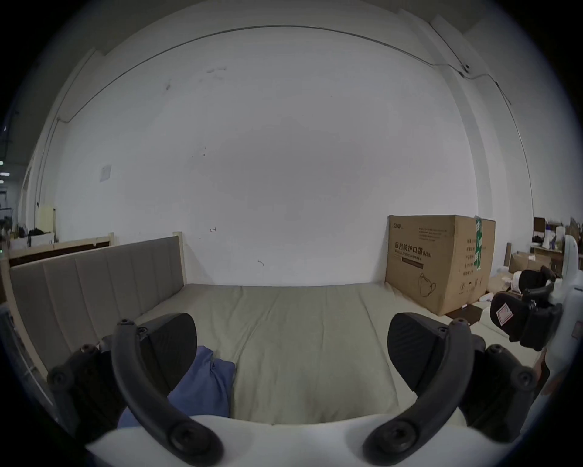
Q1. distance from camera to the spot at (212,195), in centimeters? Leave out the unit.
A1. 109.7

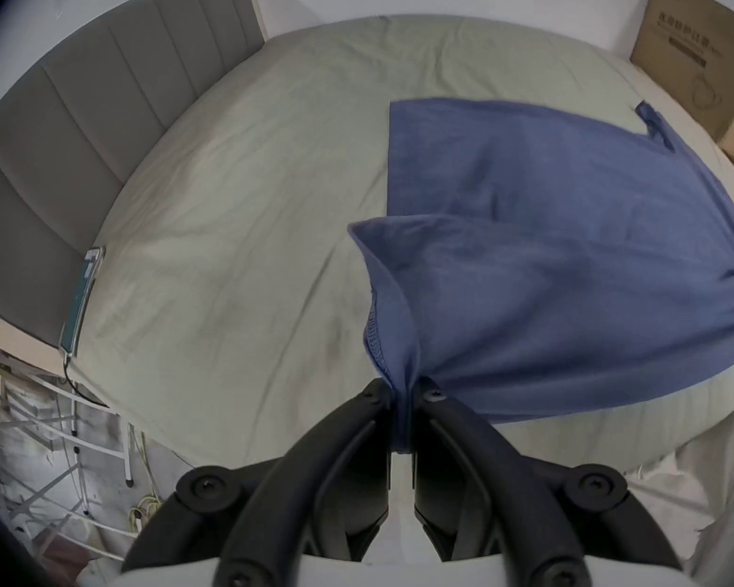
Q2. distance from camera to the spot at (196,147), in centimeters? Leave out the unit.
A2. 32.7

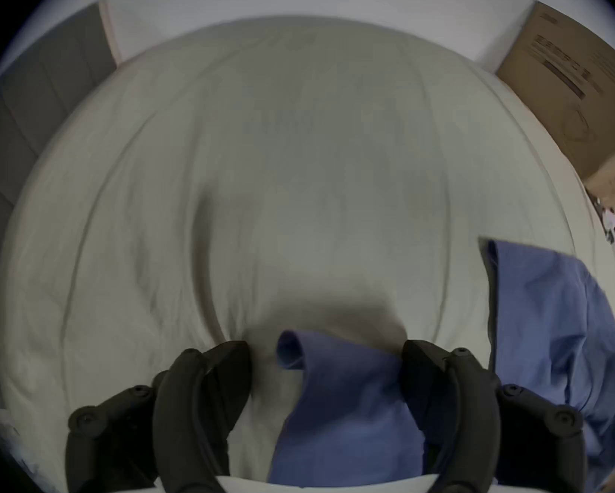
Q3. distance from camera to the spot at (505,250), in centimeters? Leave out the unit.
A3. 9.8

